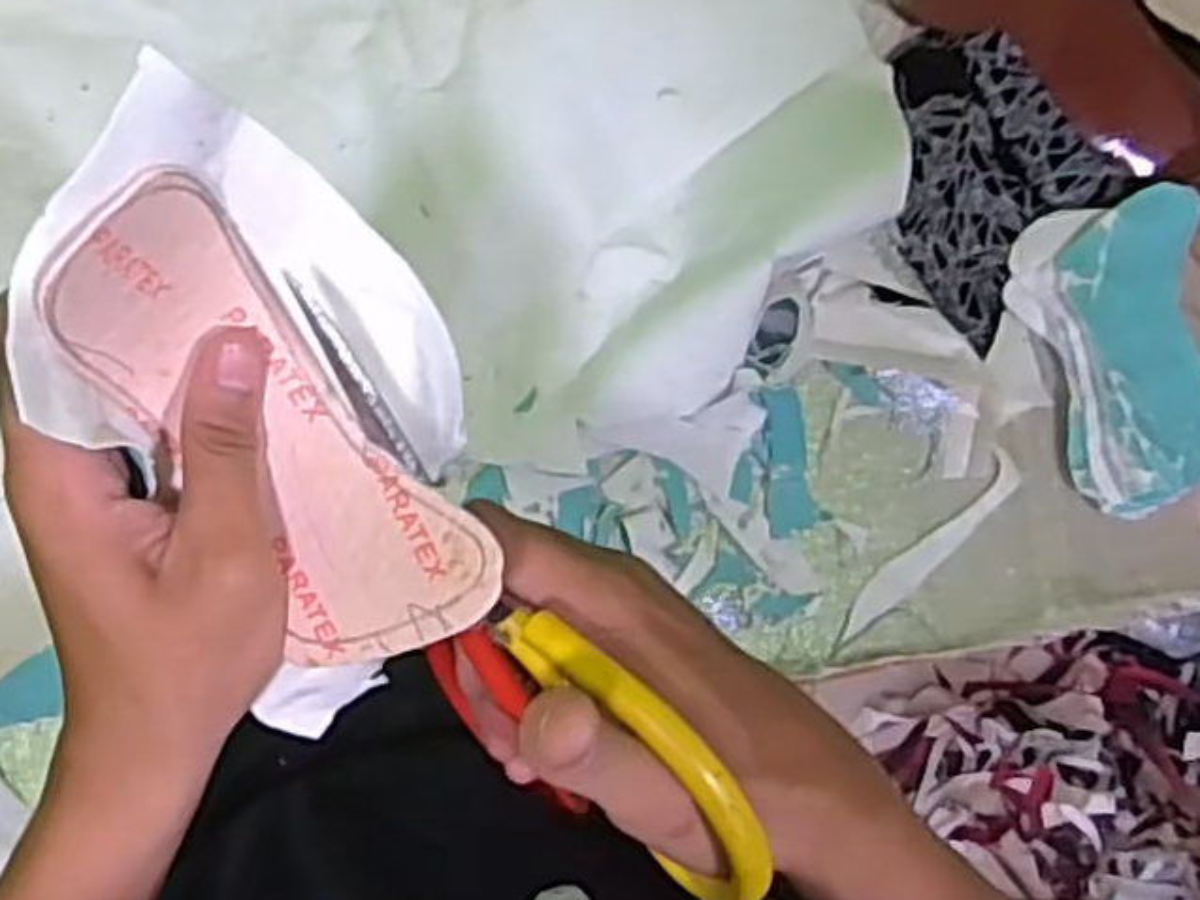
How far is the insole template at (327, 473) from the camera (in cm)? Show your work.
Opposite edges: (88, 222), (437, 645)
Real size ≈ 13.7 cm
Size in the image = √((437 − 88)² + (645 − 222)²) = 548 px
Focal length ≈ 1210 px
Distance from the camera = focal length × real size / size in the image = 1210 × 13.7 / 548 = 30.2 cm
